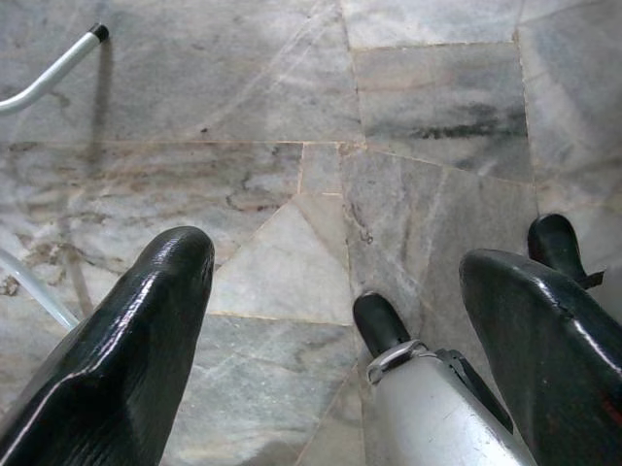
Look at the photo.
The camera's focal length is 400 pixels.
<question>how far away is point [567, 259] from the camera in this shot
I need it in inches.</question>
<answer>23.4 inches</answer>
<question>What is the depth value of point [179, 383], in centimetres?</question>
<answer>8.0 centimetres</answer>
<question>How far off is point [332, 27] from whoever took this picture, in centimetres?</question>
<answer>68.5 centimetres</answer>
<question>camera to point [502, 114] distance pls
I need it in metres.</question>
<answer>0.644 metres</answer>
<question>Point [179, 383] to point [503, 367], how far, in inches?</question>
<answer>2.7 inches</answer>
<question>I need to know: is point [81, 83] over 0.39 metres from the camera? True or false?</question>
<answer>true</answer>
